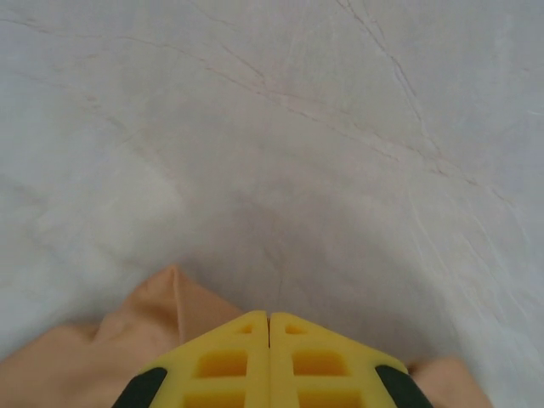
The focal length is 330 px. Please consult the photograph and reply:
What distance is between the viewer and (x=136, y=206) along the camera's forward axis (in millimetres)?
147

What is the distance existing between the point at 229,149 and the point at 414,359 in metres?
0.126

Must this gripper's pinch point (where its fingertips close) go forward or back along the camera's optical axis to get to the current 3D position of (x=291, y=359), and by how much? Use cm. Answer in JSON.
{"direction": "back", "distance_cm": 2.6}

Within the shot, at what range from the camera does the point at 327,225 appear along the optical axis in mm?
148

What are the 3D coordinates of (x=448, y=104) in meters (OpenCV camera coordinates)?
(0.082, -0.045, 0.150)

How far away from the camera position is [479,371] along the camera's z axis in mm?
150

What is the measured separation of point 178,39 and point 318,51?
62 millimetres

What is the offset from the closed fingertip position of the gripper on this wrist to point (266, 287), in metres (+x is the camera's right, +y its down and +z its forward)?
(-0.001, 0.001, 0.055)

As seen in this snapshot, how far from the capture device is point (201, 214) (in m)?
0.148

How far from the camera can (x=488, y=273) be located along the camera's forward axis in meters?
0.150

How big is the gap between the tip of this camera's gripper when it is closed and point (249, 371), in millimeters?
32

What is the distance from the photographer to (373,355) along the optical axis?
0.067 metres

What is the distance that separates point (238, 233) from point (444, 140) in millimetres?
101

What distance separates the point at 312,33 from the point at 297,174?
0.064 meters

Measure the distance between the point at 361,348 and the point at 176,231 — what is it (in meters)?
0.100

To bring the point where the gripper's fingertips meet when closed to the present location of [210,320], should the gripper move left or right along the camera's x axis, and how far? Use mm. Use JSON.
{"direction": "left", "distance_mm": 24}

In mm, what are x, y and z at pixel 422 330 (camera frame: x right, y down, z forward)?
(70, 56, 149)

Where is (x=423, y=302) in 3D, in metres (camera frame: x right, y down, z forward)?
(0.070, 0.044, 0.149)

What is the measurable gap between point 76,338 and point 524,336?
19.9 centimetres

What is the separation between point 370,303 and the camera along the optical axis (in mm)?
149

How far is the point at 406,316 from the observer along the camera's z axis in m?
0.149

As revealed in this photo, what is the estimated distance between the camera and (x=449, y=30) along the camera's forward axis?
5.89 inches
